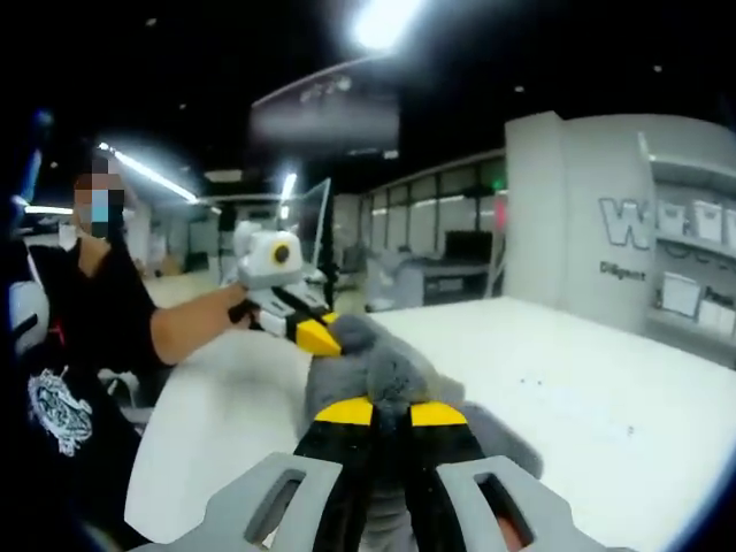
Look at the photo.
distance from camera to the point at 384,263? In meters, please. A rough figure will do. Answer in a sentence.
The distance from the camera to the point at 384,263 is 2.6 metres.
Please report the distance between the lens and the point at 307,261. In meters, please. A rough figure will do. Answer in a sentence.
The camera is separated from the point at 307,261 by 0.6 metres.
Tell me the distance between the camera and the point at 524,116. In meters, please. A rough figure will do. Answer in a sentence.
Looking through the camera, the point at 524,116 is about 2.0 metres away.
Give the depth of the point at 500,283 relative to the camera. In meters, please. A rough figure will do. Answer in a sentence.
The point at 500,283 is at a depth of 2.6 metres.
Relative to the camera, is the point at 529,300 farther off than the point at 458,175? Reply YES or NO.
NO.
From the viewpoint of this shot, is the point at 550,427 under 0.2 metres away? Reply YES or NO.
NO.
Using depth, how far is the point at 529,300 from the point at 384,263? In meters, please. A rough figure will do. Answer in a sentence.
The distance from the point at 529,300 to the point at 384,263 is 1.6 metres.
